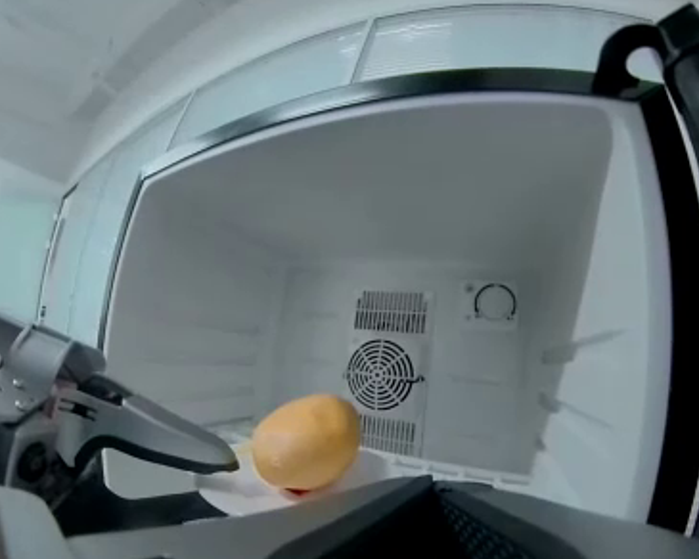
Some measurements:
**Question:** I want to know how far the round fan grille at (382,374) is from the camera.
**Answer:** Roughly 30.6 cm.

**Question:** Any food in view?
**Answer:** Yes.

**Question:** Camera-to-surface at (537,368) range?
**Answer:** Roughly 22.4 cm.

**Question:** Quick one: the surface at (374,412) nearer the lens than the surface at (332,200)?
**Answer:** No.

